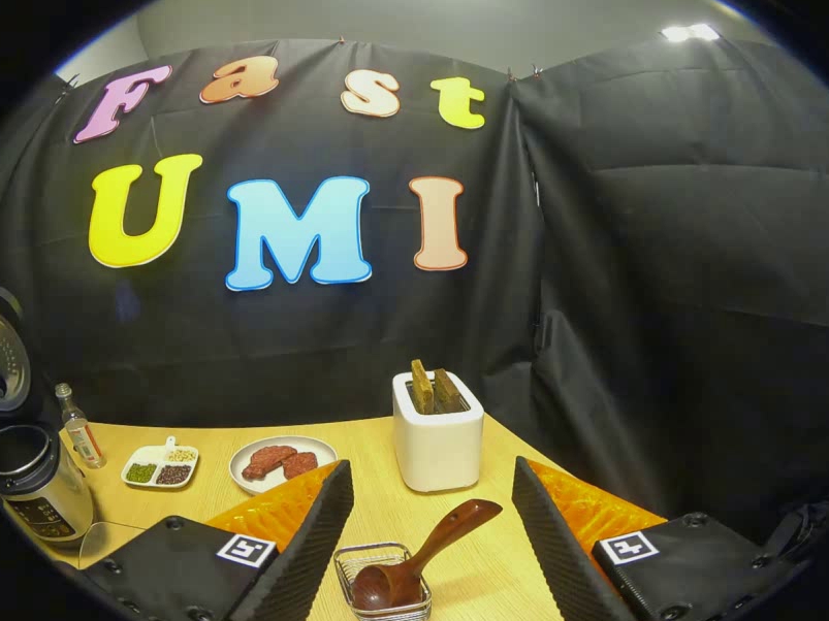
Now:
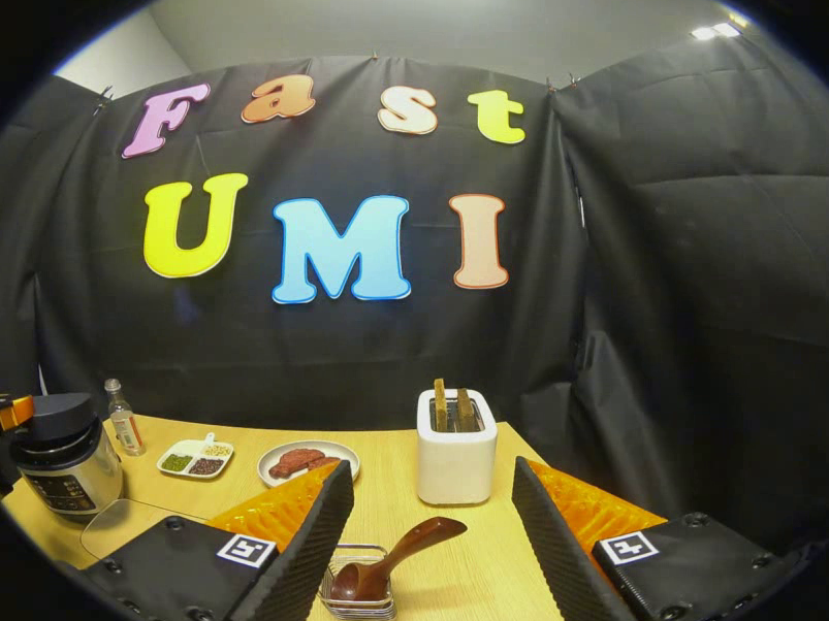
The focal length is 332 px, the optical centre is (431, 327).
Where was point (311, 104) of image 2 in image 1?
[273, 85]
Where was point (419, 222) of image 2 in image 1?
[379, 204]
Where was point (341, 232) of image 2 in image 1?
[299, 214]
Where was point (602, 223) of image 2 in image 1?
[559, 207]
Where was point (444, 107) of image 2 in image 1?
[407, 92]
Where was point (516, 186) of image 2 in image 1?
[475, 170]
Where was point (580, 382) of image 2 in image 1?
[541, 361]
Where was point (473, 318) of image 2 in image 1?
[433, 300]
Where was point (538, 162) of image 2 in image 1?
[496, 147]
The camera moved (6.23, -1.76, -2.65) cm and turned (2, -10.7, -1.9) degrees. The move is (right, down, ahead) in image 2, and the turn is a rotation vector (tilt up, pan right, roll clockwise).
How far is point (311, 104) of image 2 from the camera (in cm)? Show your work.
In image 1: (273, 85)
Lens distortion: too large to triangulate
Depth by eye ≈ 76.6 cm
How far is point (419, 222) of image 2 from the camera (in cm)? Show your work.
In image 1: (379, 204)
Lens distortion: too large to triangulate
Depth by eye ≈ 91.2 cm
